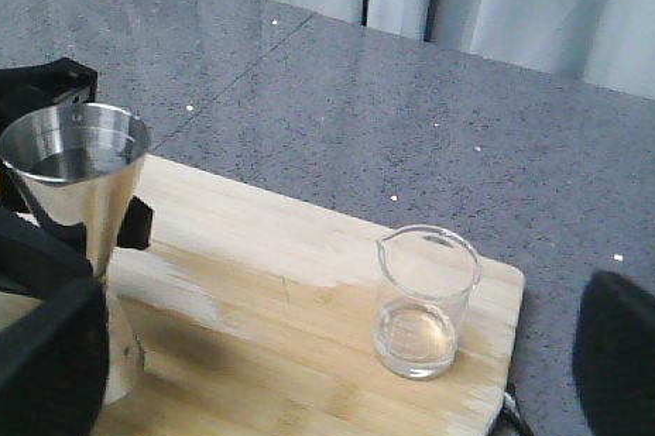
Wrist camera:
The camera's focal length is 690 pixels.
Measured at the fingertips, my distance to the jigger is 159 mm.
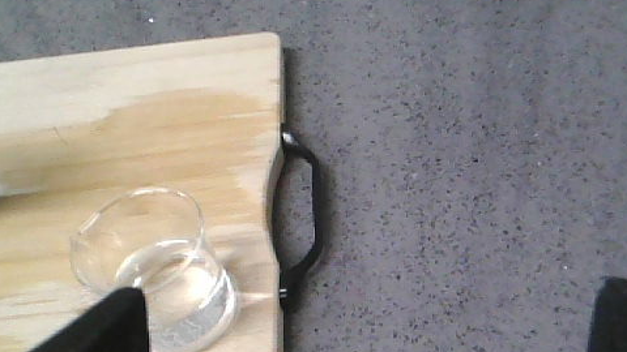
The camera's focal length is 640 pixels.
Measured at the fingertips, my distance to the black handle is 188 mm.
